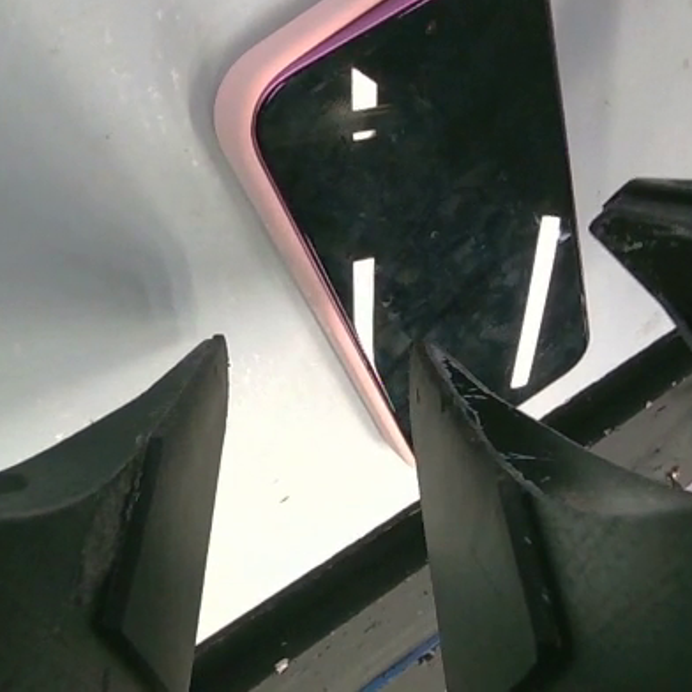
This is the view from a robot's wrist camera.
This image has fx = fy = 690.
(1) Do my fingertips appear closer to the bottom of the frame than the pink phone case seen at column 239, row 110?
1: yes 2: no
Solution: 1
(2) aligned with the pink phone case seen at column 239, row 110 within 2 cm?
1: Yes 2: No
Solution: 2
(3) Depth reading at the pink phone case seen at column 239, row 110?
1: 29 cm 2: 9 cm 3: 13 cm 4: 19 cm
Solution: 3
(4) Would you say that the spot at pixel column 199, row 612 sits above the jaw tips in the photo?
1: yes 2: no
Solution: 2
